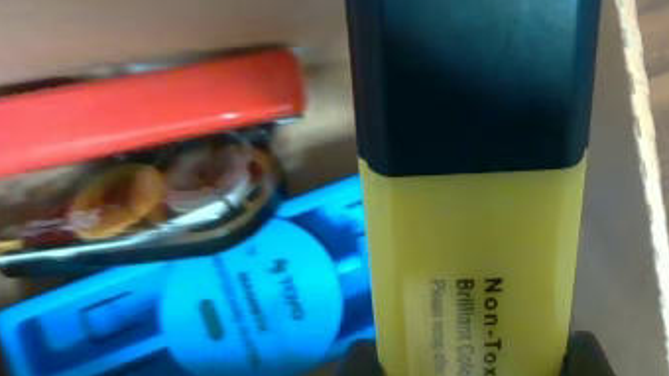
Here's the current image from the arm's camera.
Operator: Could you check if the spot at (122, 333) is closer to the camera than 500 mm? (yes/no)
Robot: yes
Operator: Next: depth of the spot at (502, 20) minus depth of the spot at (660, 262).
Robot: around -75 mm
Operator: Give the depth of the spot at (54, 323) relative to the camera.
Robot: around 212 mm
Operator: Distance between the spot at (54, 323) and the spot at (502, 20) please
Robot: around 192 mm
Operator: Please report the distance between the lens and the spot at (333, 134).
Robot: around 231 mm
